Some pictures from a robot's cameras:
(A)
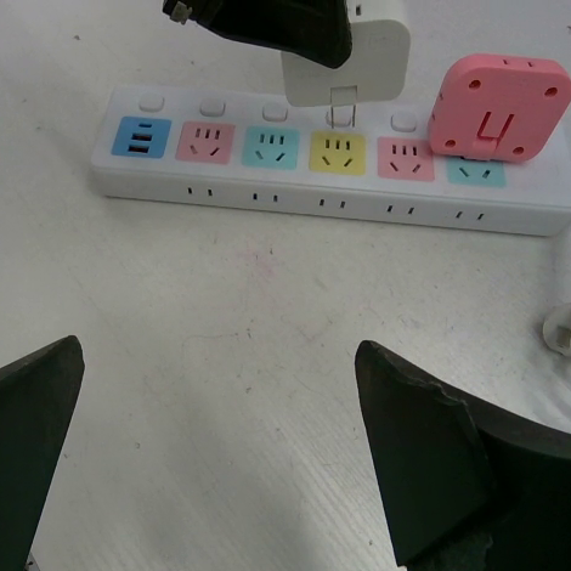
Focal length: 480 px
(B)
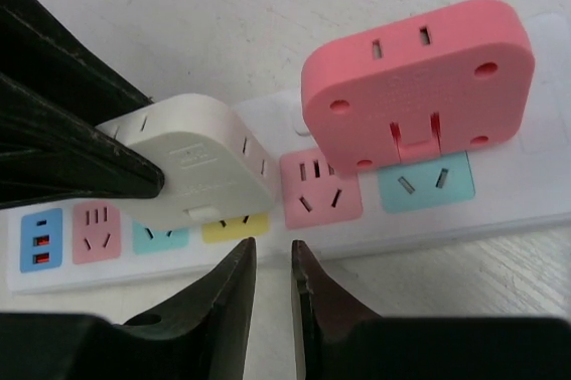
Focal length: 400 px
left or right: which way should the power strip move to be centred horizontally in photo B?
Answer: left
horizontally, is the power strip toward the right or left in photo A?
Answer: left
